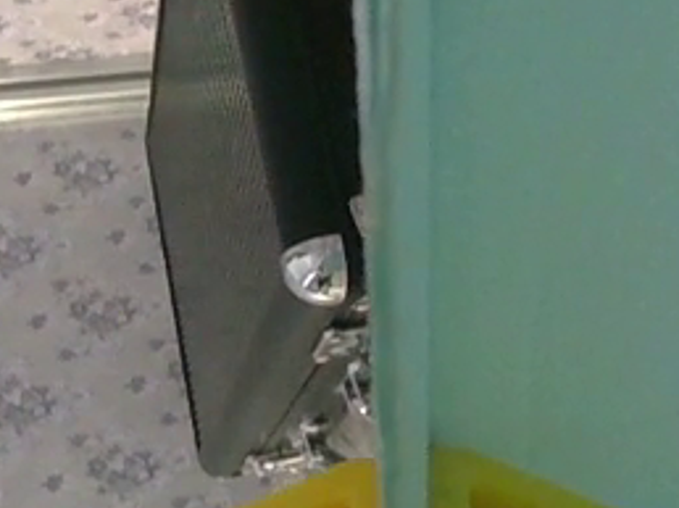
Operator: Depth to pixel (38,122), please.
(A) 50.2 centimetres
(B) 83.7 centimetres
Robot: B
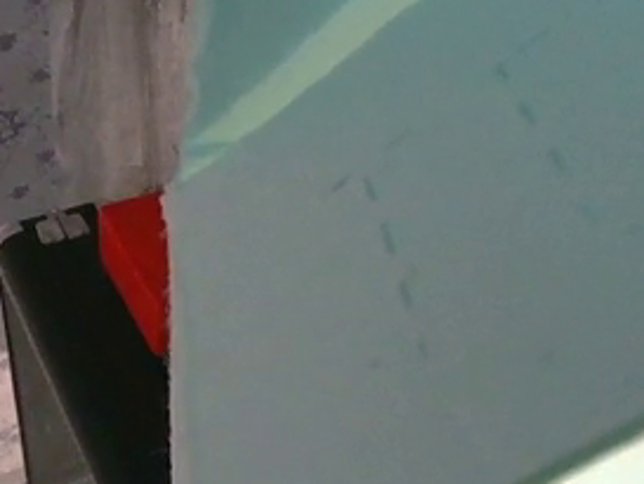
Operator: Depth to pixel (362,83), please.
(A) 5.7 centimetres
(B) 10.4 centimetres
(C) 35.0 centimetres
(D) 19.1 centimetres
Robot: B
